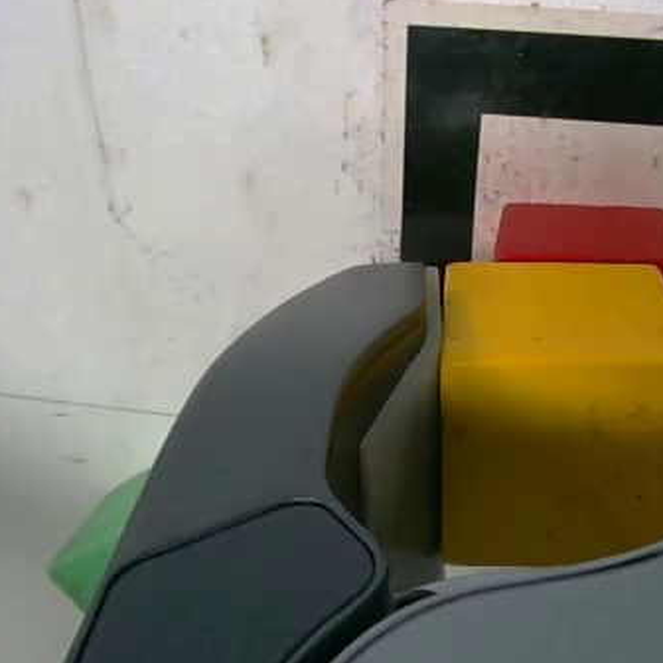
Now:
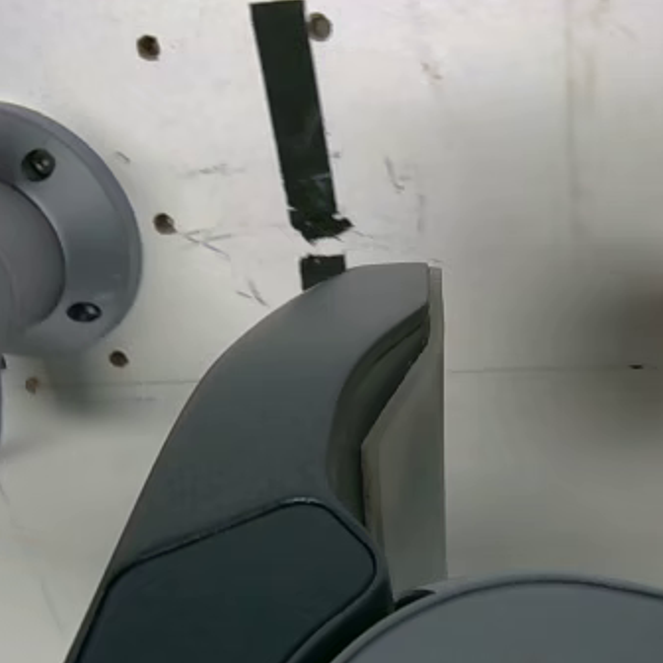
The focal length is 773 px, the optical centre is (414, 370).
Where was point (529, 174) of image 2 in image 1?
[36, 120]
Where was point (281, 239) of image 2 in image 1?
out of view
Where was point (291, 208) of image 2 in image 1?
out of view
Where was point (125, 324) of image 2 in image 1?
out of view
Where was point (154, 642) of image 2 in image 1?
on the gripper
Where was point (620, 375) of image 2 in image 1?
hidden
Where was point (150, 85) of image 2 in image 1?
out of view
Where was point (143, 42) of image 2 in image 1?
out of view
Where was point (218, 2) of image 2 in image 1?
out of view
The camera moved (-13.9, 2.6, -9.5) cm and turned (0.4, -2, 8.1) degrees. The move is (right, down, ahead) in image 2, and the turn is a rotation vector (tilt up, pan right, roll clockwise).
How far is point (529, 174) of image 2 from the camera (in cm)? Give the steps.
In image 1: (36, 120)
Lens distortion: small
With the camera's turn undone = (36, 120) rotated by (-0.4, 2, -8.1) degrees = (39, 183)
Parallax in x = 39 - 529 = -490 px
Pixels from centre = 39 - 414 = -375 px
Depth = (focal length * move right - pixels from centre * move ahead) / parallax = (773 * (-13.9) - (-375) * (-9.5)) / (-490) = (-10744.7 - 3562.5) / (-490) = -14307.2 / (-490) = 29.2 cm
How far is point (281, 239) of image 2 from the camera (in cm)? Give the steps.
In image 1: out of view, so can't triangulate
Depth: about 31.3 cm
